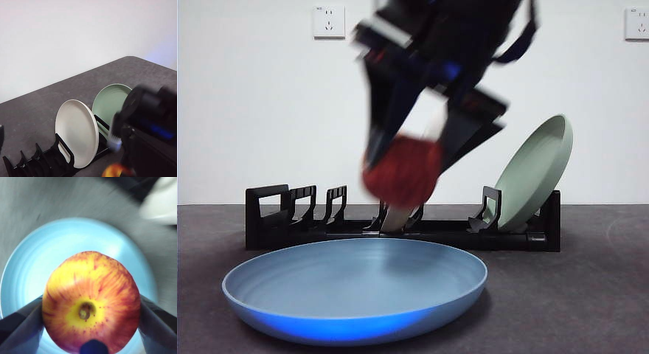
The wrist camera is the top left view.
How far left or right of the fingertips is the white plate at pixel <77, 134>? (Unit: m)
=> 0.043 m to the right
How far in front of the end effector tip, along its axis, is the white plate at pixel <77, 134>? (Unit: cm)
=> 36.1 cm
